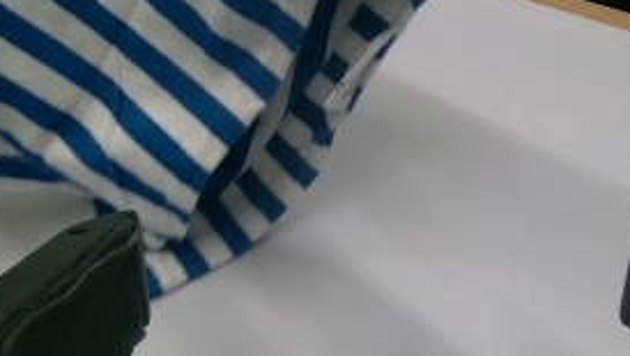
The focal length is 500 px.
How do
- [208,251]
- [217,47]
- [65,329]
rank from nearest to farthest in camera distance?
[65,329] → [217,47] → [208,251]

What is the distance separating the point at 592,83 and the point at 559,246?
0.498 ft

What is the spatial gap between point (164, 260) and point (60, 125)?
5.7cm

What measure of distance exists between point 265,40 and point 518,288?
11.8 cm

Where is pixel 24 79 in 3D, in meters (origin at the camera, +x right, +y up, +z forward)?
(-0.092, 0.031, 0.164)

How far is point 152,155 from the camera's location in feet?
0.54

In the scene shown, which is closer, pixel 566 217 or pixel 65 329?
pixel 65 329

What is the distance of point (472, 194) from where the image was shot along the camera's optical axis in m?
0.21

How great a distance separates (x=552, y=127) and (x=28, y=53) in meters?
0.23

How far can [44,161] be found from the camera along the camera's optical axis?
176mm

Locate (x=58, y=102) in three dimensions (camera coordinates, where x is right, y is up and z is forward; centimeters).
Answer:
(-8.3, 2.5, 16.8)

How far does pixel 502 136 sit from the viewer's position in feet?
0.81

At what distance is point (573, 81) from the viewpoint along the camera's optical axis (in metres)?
0.29

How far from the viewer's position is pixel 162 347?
0.16 metres

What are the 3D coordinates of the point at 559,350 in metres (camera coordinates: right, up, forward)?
(0.076, -0.053, 0.149)

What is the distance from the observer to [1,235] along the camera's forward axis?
20.4cm

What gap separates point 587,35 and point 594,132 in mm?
137

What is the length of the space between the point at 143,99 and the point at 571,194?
0.567ft

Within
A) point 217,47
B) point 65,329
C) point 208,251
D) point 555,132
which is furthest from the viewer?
point 555,132

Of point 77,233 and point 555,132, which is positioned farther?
point 555,132

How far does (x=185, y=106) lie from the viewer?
0.528ft

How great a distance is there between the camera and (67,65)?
0.538 ft

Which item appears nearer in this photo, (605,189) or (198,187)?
(198,187)
